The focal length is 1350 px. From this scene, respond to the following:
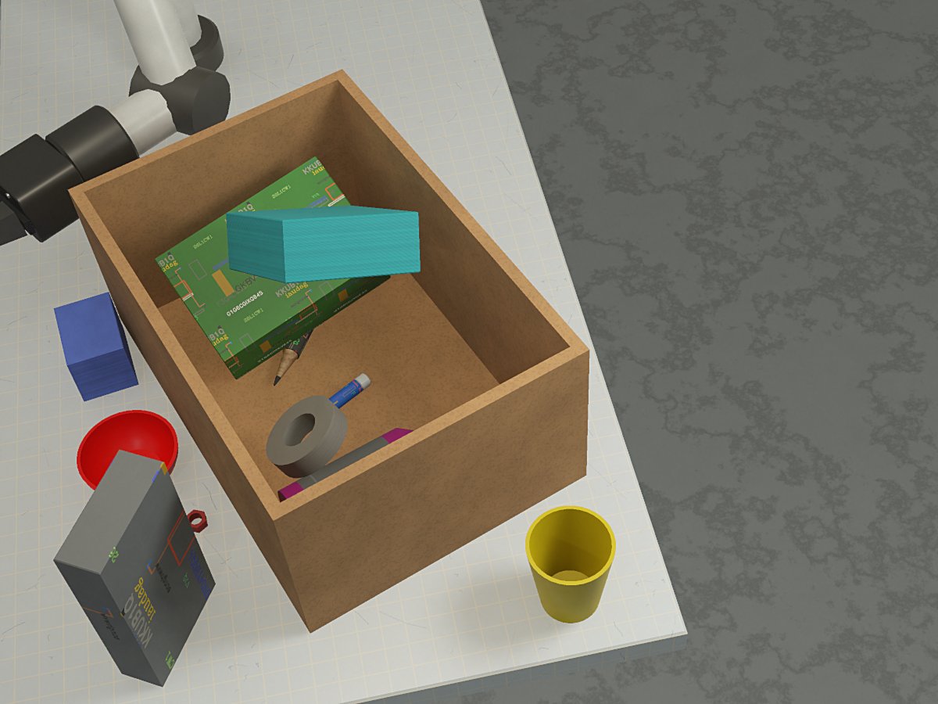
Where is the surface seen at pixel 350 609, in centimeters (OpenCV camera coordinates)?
(-9.3, 20.1, 105.8)

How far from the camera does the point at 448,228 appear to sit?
111.0cm

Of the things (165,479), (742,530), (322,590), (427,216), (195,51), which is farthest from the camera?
(742,530)

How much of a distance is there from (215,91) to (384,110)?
203 millimetres

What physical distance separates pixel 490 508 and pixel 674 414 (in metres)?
1.015

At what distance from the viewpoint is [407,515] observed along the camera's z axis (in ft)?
3.307

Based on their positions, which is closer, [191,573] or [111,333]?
[191,573]

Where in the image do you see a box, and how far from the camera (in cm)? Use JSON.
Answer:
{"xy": [95, 346], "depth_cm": 116.6}

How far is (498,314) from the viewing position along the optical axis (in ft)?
3.609

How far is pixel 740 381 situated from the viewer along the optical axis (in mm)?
2074

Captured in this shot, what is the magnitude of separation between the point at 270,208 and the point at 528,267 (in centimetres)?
25.2

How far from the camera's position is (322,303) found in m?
1.163

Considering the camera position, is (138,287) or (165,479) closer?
(165,479)

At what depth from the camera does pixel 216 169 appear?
1181 millimetres

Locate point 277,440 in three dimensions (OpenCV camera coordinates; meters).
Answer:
(-0.154, 0.070, 1.084)

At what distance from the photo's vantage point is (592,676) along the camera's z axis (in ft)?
5.883

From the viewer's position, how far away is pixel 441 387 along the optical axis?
1.183m
